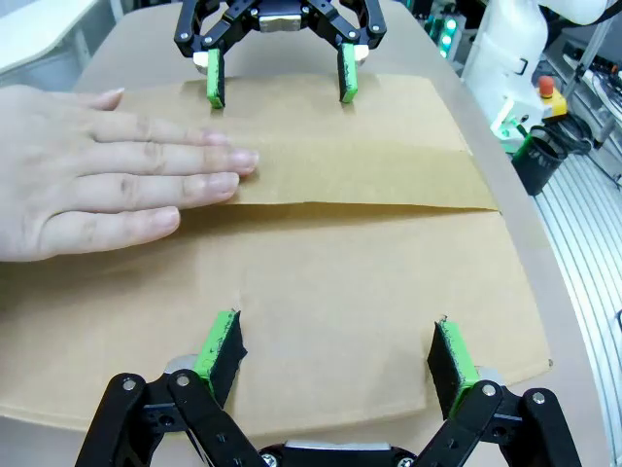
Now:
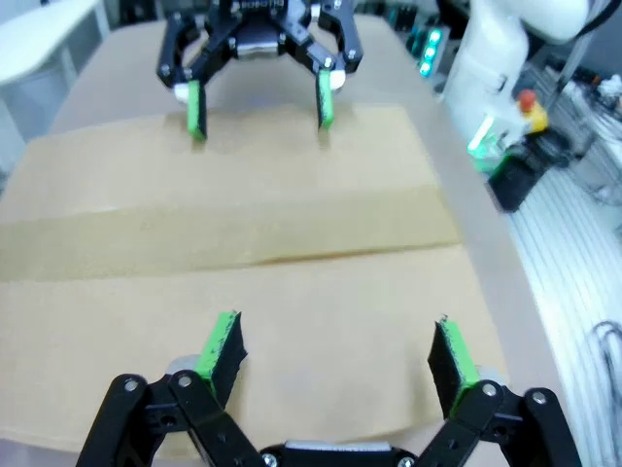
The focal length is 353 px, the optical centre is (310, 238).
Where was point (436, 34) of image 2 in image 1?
[453, 23]
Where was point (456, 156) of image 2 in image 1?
[481, 133]
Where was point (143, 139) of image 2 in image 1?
[161, 104]
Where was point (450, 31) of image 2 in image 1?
[466, 21]
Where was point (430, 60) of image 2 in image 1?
[446, 48]
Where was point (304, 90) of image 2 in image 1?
[326, 63]
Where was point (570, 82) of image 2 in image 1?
[588, 71]
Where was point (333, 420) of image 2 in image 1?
[367, 396]
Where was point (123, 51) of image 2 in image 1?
[139, 30]
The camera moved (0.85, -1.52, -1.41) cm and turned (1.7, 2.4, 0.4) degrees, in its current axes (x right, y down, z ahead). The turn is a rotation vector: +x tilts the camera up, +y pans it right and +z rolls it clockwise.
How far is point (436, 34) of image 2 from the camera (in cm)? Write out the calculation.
In image 1: (453, 23)
Lens distortion: too large to triangulate
Estimated depth: about 167.8 cm
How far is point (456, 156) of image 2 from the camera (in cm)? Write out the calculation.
In image 1: (481, 133)
Lens distortion: too large to triangulate
Estimated depth: about 42.1 cm
